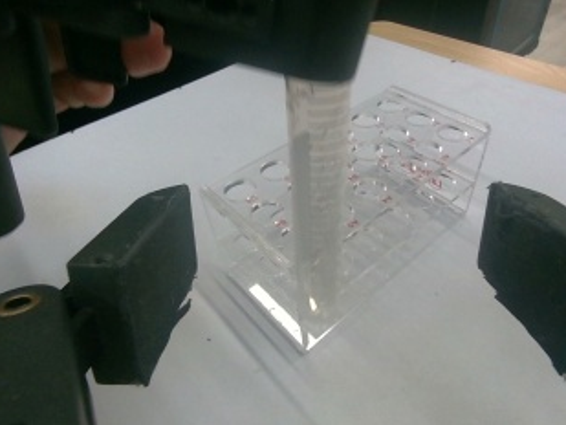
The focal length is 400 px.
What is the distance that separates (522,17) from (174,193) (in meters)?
1.961

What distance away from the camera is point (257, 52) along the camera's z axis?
0.078m

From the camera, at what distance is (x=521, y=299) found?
86mm

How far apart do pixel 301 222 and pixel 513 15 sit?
1.832m

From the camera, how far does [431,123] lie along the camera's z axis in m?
0.238

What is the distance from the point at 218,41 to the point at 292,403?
0.579 ft

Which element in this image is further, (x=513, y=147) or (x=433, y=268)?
(x=513, y=147)

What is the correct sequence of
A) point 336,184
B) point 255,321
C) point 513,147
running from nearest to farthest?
point 336,184, point 255,321, point 513,147

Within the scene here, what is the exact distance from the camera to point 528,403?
0.598 feet

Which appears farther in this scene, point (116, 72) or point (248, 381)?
point (248, 381)

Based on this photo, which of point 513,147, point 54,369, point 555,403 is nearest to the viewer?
point 54,369

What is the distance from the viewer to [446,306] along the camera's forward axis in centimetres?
22.5

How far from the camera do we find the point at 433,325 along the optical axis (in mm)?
218

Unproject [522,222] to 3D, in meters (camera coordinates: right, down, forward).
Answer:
(0.052, 0.002, 0.083)

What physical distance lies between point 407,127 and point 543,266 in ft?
0.575

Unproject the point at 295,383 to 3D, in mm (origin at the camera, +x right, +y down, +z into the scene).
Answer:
(7, 88, 204)

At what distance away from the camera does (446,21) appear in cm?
133.0

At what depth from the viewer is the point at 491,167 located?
0.308m

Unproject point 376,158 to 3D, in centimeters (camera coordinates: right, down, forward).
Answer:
(5.3, -3.1, 22.4)

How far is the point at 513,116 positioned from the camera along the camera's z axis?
356 mm

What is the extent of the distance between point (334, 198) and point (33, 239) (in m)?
0.280

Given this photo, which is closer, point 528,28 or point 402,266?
point 402,266

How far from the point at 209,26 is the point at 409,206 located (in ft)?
0.602
